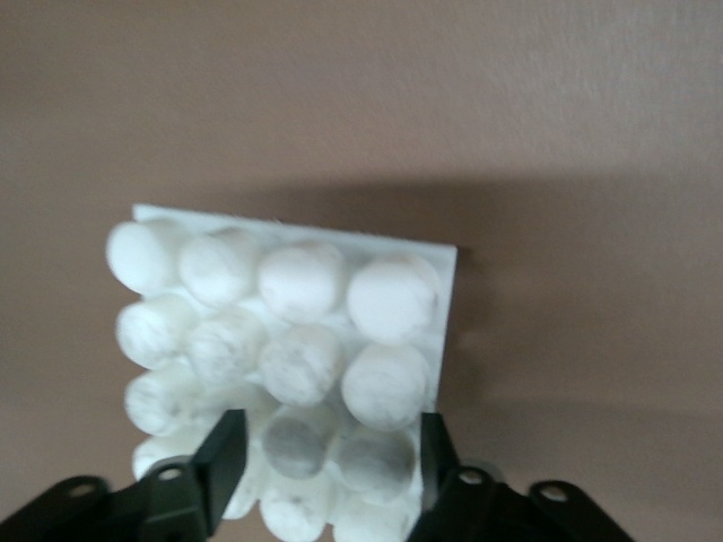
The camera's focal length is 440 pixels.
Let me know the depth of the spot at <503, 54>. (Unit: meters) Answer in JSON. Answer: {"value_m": 0.13}
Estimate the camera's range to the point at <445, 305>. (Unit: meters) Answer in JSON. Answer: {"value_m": 0.14}
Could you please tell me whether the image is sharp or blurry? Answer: It is rather blurry.
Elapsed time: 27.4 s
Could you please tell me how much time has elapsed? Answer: The elapsed time is 27.4 seconds.
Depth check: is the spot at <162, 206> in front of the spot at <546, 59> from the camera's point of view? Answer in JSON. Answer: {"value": false}
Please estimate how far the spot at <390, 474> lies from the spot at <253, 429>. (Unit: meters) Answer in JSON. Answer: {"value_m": 0.05}
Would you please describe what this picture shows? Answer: A white object with rows of rounded cylindrical pegs on a flat square base sits between two black gripper fingers, against a plain brownish surface.
